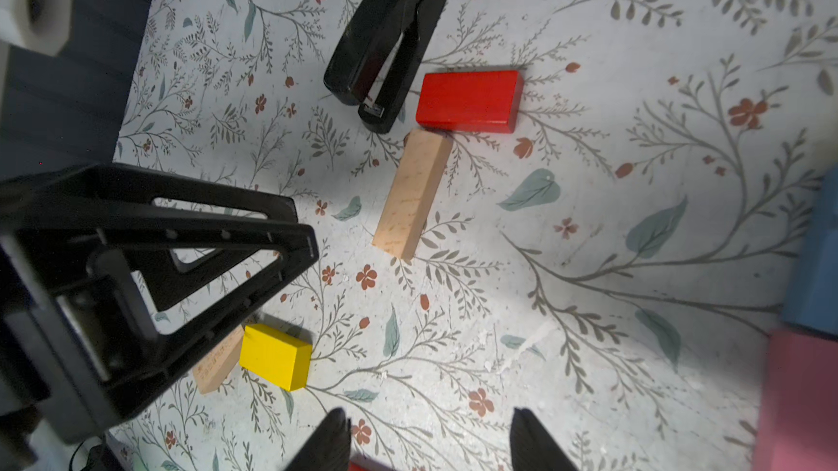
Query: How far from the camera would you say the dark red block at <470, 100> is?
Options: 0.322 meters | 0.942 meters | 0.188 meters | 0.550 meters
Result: 0.188 meters
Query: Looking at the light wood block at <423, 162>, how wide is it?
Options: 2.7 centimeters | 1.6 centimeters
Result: 2.7 centimeters
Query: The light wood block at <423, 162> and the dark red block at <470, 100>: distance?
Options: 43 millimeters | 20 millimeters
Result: 43 millimeters
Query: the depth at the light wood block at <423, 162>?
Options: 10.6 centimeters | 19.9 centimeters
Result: 19.9 centimeters
